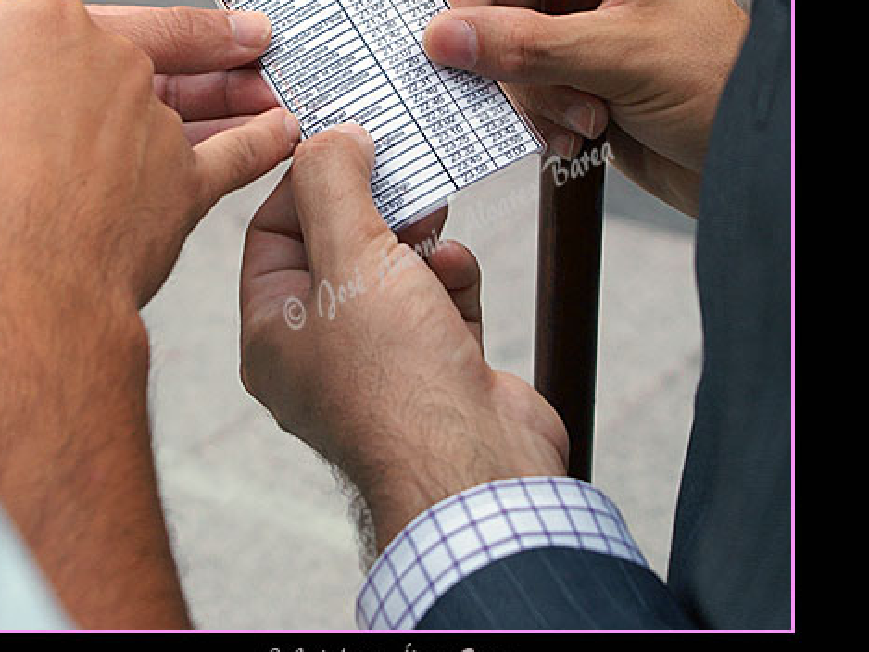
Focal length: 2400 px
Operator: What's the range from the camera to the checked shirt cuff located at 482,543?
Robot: 25.8 in
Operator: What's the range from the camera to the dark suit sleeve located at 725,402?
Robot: 25.3 in
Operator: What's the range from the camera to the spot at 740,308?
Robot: 24.9 in
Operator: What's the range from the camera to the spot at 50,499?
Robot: 24.9 in
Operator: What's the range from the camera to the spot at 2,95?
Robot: 27.1 in
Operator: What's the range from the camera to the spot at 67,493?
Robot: 25.0 in
